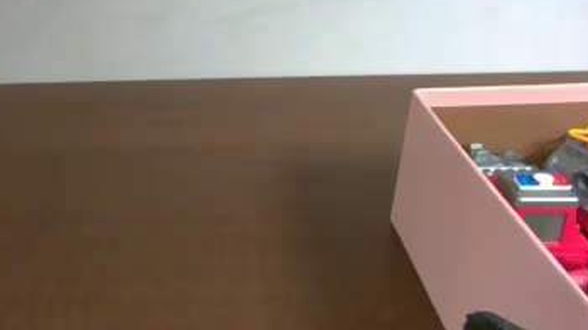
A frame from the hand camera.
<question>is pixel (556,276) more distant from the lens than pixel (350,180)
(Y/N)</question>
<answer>N</answer>
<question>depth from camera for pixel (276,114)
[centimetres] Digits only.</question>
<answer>54.3</answer>
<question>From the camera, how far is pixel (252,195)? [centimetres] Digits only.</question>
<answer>42.5</answer>
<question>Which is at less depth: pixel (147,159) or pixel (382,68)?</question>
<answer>pixel (147,159)</answer>
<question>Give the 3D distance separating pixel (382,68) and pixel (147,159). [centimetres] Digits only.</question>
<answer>30.5</answer>
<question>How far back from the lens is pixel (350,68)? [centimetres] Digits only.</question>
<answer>63.6</answer>
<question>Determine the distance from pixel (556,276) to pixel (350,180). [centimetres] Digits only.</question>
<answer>24.1</answer>
